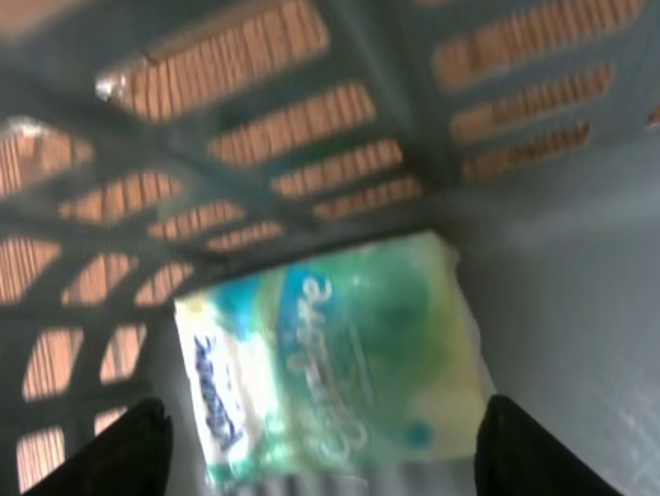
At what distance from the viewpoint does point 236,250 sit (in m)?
0.137

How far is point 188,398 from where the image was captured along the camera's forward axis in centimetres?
14.9

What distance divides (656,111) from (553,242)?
1.44 inches

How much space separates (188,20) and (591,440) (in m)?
0.128

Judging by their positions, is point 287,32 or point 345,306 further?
point 287,32

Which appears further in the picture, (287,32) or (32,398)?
(287,32)

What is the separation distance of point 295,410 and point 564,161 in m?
0.089

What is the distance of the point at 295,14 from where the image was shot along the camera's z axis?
0.609ft

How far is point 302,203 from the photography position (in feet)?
0.381

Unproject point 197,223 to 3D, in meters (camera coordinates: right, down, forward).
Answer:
(-0.031, -0.006, 0.112)

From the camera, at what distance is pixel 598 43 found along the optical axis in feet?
0.256

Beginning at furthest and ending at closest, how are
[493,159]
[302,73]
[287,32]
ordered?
[287,32] → [493,159] → [302,73]

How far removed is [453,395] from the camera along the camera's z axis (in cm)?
10.9

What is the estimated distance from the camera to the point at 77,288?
11.6 centimetres

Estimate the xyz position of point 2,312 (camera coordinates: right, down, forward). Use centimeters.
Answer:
(-7.1, 1.4, 10.1)

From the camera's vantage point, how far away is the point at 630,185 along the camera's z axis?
0.121 m

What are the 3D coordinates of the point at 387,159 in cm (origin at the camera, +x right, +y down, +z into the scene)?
(1.2, -1.8, 10.3)

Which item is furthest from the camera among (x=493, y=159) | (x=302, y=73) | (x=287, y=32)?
(x=287, y=32)

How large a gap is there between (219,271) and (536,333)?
0.290ft

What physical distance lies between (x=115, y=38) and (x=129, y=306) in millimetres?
94

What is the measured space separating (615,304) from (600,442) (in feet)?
0.110

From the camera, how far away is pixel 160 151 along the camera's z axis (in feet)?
0.258

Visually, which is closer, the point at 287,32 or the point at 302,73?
the point at 302,73
